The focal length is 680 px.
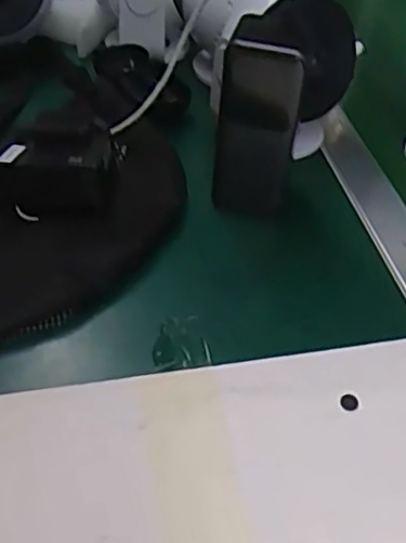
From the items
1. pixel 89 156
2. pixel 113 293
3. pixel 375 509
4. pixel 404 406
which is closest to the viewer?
pixel 375 509

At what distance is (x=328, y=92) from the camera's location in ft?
1.792

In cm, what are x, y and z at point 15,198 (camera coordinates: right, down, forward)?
(-13.4, -5.2, 48.8)

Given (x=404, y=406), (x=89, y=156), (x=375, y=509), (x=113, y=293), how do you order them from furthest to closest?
1. (x=89, y=156)
2. (x=113, y=293)
3. (x=404, y=406)
4. (x=375, y=509)

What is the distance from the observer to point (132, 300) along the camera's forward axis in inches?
17.43

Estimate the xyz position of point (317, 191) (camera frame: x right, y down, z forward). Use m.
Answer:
(0.096, -0.067, 0.575)

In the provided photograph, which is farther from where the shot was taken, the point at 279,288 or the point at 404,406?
the point at 279,288

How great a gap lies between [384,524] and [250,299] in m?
0.179

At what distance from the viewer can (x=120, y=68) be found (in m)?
0.652

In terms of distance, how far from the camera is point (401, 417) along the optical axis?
1.278 ft

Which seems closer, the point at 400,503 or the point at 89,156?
the point at 400,503

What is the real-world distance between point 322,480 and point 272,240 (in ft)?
0.655

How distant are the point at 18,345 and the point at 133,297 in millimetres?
79

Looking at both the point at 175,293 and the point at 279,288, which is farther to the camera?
the point at 279,288

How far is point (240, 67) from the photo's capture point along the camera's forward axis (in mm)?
445

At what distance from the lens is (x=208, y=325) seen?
44.5 cm

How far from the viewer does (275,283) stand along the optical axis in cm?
49.9

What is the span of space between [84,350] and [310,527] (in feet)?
0.537

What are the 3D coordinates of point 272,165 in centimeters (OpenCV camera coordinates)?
(5.1, -7.8, 50.7)

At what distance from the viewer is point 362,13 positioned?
4.710 ft

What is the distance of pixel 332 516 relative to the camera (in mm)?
348

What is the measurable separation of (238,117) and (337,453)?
23.4 cm

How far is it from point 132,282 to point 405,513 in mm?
221
